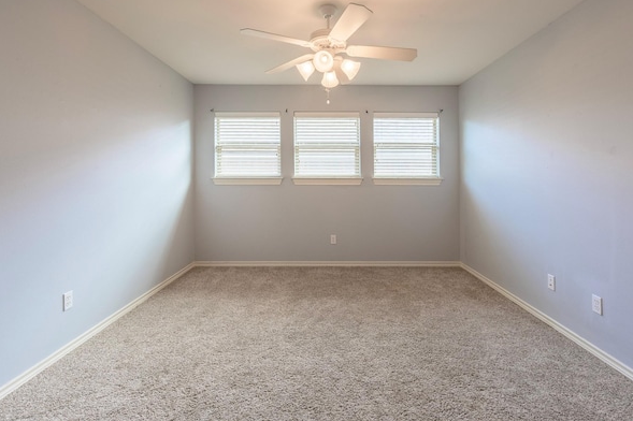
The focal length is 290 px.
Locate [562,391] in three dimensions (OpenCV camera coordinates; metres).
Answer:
(1.32, 0.97, 1.48)

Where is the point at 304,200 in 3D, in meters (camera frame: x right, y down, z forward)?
(-0.15, -0.13, 3.89)

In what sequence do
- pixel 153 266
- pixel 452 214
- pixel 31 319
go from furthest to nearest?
pixel 452 214, pixel 153 266, pixel 31 319

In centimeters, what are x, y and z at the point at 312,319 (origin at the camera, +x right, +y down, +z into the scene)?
(-3, 91, 239)

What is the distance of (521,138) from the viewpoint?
2603mm

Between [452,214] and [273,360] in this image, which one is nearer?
[273,360]

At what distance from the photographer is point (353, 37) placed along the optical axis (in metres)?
2.57

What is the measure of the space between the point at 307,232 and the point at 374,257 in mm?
965

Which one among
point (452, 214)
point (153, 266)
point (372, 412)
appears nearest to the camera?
point (372, 412)

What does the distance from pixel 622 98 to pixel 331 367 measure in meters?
2.39

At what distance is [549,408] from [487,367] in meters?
0.35

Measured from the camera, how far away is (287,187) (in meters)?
3.89

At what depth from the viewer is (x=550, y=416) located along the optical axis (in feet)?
4.34

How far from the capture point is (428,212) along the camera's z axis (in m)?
3.84

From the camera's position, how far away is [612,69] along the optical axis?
176 cm

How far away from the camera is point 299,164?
12.8 ft

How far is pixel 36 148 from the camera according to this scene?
180cm

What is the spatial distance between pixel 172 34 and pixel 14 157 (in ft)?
5.18

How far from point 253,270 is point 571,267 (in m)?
3.22

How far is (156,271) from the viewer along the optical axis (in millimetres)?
3083

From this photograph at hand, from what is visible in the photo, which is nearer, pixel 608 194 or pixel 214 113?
pixel 608 194

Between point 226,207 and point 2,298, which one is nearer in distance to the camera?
point 2,298

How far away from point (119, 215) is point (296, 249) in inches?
80.3
